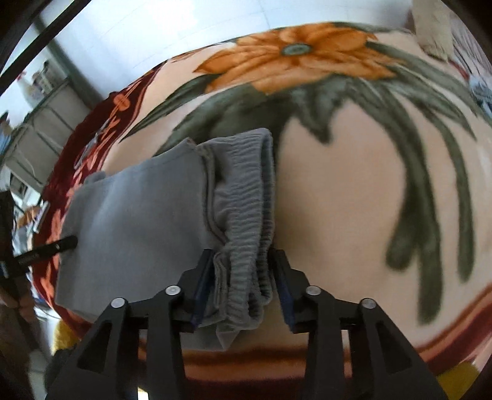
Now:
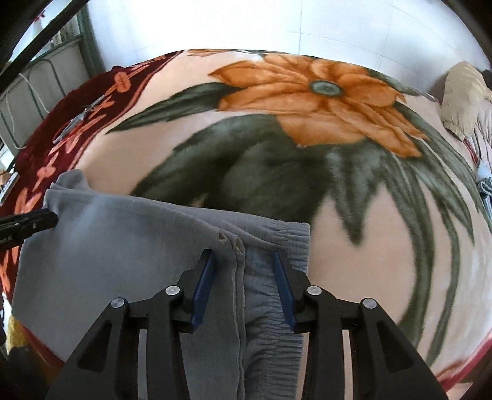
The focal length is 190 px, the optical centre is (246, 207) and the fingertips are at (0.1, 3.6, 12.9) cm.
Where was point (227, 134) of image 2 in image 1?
[211, 106]
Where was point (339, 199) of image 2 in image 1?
[304, 116]
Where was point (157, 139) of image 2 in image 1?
[160, 129]
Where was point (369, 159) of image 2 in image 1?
[334, 86]
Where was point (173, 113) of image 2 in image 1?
[169, 109]
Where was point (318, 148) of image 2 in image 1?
[284, 90]
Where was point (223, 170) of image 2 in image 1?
[210, 127]
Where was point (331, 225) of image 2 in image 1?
[298, 134]
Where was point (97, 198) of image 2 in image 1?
[117, 176]
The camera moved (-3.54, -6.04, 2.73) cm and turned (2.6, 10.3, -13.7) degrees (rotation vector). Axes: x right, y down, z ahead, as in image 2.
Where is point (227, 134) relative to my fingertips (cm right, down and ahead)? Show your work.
In image 1: (211, 106)
Lens distortion: too large to triangulate
Depth by eye: about 20.9 cm
Right of the camera: about -2.2 cm
Down from the camera: about -8.5 cm
From the fingertips = (right, down, depth) - fingertips = (-2.2, -8.5, 20.9) - (0.1, 3.6, 12.9) = (-2.3, -12.1, 8.0) cm
Would the fingertips close on that exact spot? no
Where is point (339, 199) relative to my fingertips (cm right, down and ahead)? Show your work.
In image 1: (304, 116)
Lens distortion: too large to triangulate
Depth by eye: about 14.7 cm
Right of the camera: about 7.9 cm
Down from the camera: about -0.7 cm
From the fingertips = (right, down, depth) - fingertips = (7.9, -0.7, 14.7) - (0.1, 3.6, 12.9) = (7.8, -4.3, 1.8) cm
Would the fingertips close on that exact spot? no
